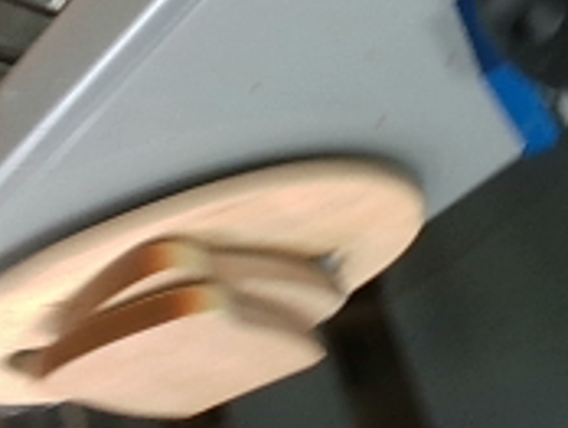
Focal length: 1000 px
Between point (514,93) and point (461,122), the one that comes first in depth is point (514,93).
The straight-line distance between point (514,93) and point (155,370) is 18.4 centimeters.
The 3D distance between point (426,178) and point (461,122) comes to 3.8 centimeters.
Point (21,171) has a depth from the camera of 34.6 centimeters.
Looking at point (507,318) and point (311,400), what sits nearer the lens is point (507,318).
